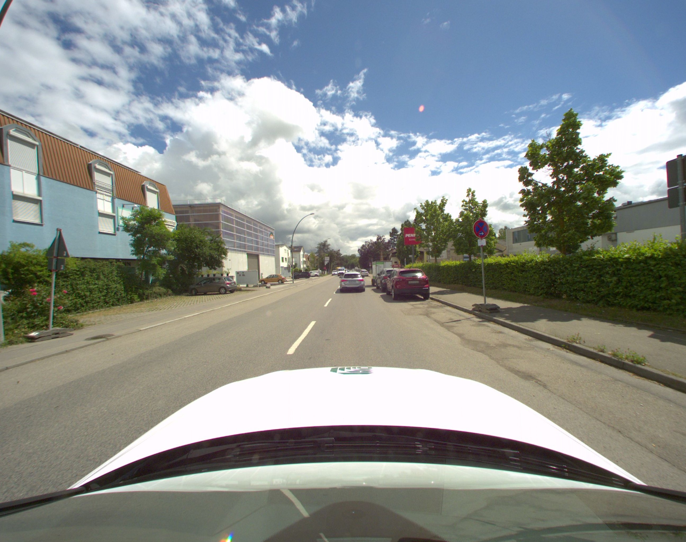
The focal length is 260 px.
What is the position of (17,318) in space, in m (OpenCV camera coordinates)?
(-9.08, 1.33, 7.05)

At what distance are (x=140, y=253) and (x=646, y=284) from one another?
25.0 metres

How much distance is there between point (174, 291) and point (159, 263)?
378cm

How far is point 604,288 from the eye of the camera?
6924 millimetres

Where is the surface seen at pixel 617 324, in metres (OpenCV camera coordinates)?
(6.03, 1.21, 5.75)

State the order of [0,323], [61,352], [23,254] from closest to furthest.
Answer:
[61,352] → [0,323] → [23,254]

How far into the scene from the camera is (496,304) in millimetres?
9309

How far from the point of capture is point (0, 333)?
6005mm

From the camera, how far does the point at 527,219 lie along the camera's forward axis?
9.00 metres

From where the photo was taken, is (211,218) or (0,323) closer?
(0,323)

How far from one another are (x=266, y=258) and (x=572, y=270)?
54.7m

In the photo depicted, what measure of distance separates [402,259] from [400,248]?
2.32 meters

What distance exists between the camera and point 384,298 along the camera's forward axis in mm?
13967

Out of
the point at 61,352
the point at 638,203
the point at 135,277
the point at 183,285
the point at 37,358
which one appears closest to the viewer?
the point at 37,358

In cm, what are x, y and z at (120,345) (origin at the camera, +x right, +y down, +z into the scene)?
(-539, 178, 609)

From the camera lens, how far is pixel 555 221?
355 inches

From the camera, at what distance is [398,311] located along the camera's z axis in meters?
9.72

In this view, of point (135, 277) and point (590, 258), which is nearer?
point (590, 258)

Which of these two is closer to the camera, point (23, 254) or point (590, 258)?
point (590, 258)

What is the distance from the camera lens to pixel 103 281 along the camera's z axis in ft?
52.3

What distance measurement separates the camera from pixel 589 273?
7338 mm

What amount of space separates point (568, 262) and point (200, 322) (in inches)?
485

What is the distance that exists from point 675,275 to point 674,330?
3.94 ft
